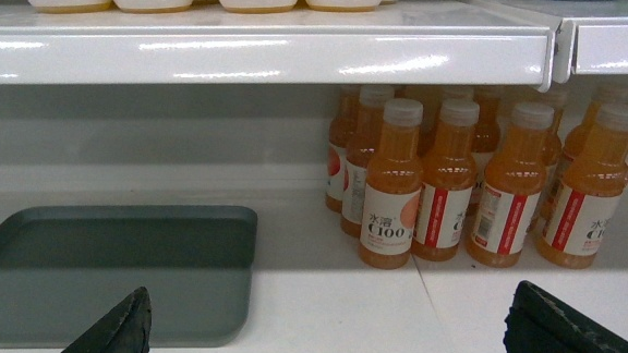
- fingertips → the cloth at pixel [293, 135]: not in frame
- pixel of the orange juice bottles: [443, 186]
